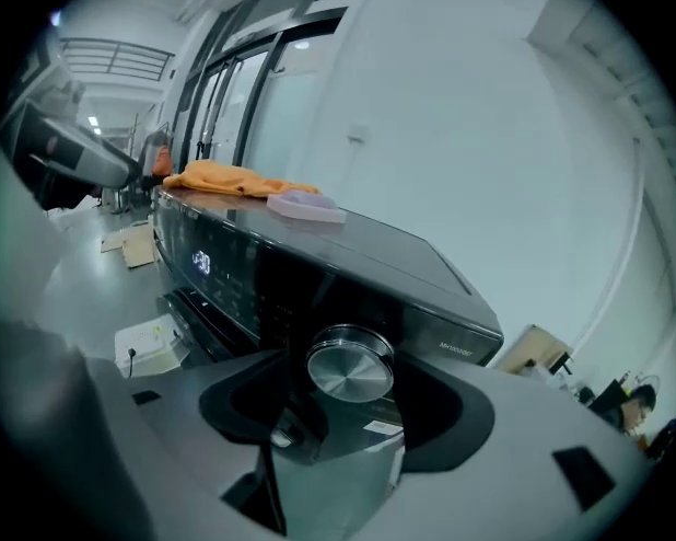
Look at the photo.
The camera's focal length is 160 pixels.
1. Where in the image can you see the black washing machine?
(x=351, y=263)
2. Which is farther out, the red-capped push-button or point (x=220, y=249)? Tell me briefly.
I don't see the red-capped push-button anywhere in the frame.
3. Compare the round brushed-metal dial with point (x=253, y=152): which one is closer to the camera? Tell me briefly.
It's the round brushed-metal dial.
